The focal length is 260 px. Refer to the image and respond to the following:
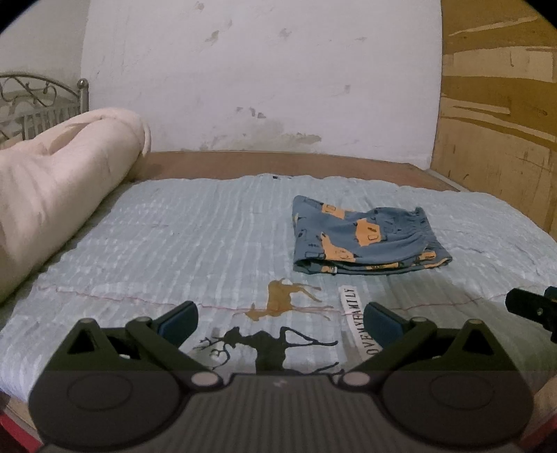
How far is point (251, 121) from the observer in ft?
4.335

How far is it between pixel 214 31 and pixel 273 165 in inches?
35.18

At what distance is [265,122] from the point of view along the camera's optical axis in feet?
4.342

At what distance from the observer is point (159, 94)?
121.1 cm

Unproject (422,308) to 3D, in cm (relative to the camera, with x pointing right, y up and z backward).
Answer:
(15.6, -7.5, -24.9)

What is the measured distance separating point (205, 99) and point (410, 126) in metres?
1.201

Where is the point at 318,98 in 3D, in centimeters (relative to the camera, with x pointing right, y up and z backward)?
(20.6, 77.5, -125.7)

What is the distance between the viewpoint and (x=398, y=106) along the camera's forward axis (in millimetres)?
1251

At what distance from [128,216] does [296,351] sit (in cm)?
42.3

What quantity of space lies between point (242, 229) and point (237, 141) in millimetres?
1110

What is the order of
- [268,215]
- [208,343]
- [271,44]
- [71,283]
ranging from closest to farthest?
[208,343], [71,283], [268,215], [271,44]

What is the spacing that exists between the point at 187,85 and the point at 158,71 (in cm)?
21.5

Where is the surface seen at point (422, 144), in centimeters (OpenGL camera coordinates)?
(87.2, 59.3, -134.8)

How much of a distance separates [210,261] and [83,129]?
677mm

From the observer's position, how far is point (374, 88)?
3.973 ft

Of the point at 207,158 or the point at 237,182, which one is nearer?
the point at 237,182

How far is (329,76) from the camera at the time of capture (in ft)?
3.909

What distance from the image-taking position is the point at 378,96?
1231 millimetres

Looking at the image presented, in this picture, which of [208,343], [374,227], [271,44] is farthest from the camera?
[271,44]

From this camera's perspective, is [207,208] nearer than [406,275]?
No

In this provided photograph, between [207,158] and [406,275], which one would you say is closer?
[406,275]

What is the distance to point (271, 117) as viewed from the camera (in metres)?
1.312

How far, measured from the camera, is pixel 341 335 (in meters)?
0.218
